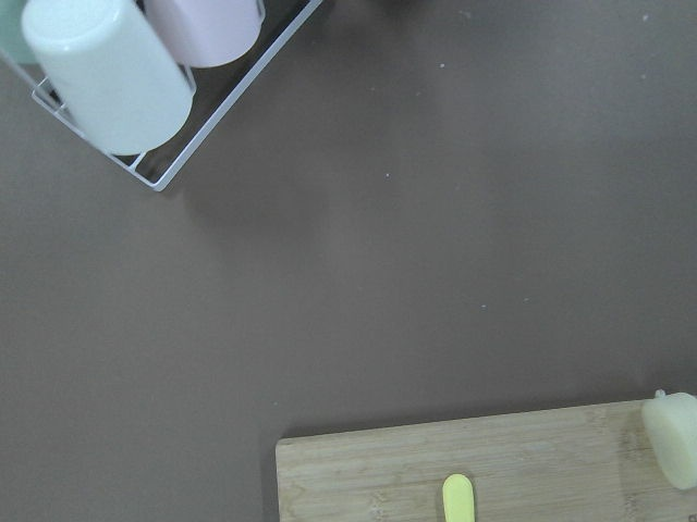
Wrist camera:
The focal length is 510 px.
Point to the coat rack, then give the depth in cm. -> I don't see any coat rack in this image.
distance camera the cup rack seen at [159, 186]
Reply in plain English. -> Looking through the camera, the cup rack seen at [159, 186] is about 41.0 cm away.
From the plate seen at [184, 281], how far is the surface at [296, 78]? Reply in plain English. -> This photo doesn't show any plate.
